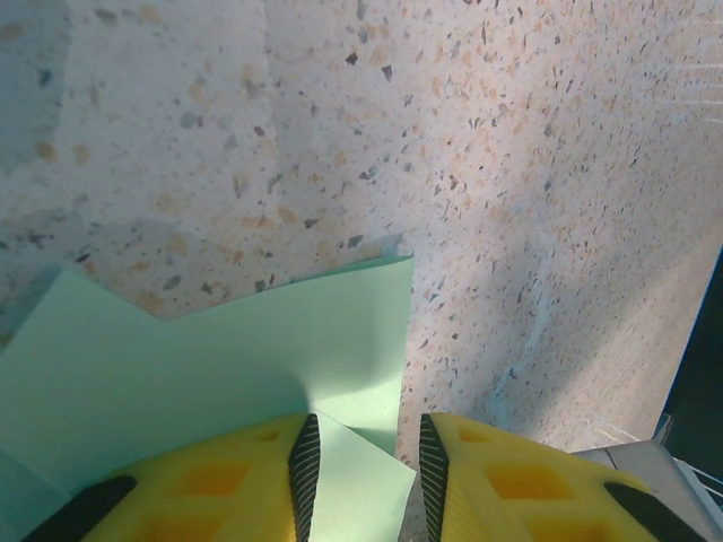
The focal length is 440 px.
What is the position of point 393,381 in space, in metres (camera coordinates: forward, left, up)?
(0.107, -0.008, -0.027)

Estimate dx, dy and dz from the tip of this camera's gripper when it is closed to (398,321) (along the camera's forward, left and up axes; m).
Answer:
(0.009, -0.007, 0.022)

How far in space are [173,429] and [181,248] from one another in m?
0.031

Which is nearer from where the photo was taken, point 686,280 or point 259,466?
point 259,466

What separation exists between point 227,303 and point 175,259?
12mm

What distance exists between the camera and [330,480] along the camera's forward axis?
10.2cm

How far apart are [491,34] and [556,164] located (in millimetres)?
54

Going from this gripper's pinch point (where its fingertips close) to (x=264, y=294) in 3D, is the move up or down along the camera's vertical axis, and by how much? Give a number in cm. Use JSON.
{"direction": "up", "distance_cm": 3.0}

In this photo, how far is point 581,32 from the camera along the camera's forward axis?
0.119 meters

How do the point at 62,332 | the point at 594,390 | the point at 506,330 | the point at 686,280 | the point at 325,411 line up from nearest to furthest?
1. the point at 62,332
2. the point at 325,411
3. the point at 506,330
4. the point at 594,390
5. the point at 686,280

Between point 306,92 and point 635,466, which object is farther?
point 635,466

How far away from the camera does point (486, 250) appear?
0.121 meters

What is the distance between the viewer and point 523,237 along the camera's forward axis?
0.133 meters

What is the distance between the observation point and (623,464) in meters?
0.112

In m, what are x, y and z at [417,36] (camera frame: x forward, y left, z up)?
(0.080, -0.010, 0.043)

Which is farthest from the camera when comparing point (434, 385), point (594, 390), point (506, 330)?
point (594, 390)

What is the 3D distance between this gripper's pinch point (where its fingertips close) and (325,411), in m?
0.010

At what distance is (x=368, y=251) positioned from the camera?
3.52 inches

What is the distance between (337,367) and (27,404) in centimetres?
5.3

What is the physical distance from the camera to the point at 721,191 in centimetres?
32.8

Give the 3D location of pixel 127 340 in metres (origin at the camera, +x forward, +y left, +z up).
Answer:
(0.062, 0.033, -0.010)

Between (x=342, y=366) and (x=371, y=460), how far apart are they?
1.30 inches

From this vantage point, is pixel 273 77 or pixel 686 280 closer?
pixel 273 77

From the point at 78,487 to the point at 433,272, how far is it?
3.12 inches

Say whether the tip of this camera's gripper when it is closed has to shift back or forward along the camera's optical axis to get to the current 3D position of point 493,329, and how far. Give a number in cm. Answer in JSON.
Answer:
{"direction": "forward", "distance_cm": 4.6}

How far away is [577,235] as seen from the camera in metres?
0.162

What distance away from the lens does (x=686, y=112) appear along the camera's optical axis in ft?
0.679
